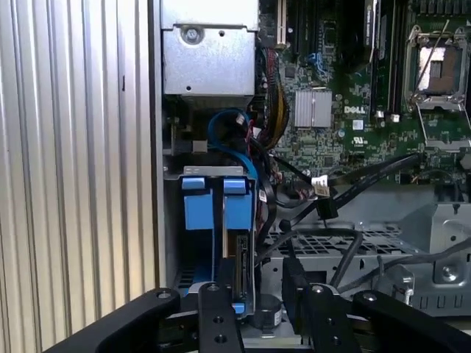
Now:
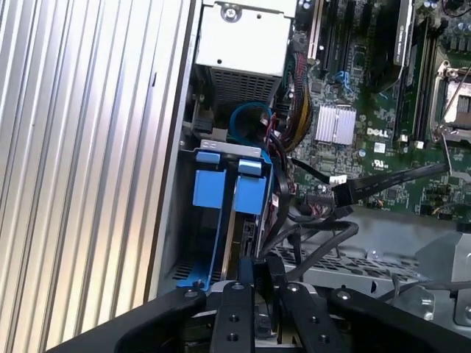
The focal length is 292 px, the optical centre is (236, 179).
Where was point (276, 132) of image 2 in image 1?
[255, 132]
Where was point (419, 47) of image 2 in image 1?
[388, 17]
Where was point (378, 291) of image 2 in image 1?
[366, 267]
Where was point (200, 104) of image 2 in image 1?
[176, 125]
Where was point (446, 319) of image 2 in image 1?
[427, 281]
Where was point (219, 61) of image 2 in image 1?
[188, 88]
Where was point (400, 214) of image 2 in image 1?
[382, 184]
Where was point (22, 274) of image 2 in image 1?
[34, 294]
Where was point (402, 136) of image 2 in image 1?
[379, 112]
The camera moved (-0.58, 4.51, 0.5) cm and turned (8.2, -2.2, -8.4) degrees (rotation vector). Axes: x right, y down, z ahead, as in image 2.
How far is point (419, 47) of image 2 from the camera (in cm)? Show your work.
Match in image 1: (388, 17)
Lens distortion: small
Without the rotation = (388, 17) rotated by (-8.2, 2.2, 8.4) degrees = (411, 88)
Shift in y = 88 - 47 = 41 px
Pixels from centre = 88 - 179 = -91 px
Depth = (focal length * move down - pixels from centre * move ahead) / shift = (292 * 4.51 - (-91) * 0.5) / 41 = (1316.92 - (-45.5)) / 41 = 1362.42 / 41 = 33.2 cm
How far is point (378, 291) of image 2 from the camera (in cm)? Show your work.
Match in image 1: (366, 267)
Lens distortion: small
Without the rotation = (366, 267) rotated by (-8.2, 2.2, 8.4) degrees = (369, 338)
Shift in y = 338 - 291 = 47 px
Pixels from centre = 338 - 179 = 159 px
Depth = (focal length * move down - pixels from centre * move ahead) / shift = (292 * 4.51 - 159 * 0.5) / 47 = (1316.92 - 79.5) / 47 = 1237.42 / 47 = 26.3 cm
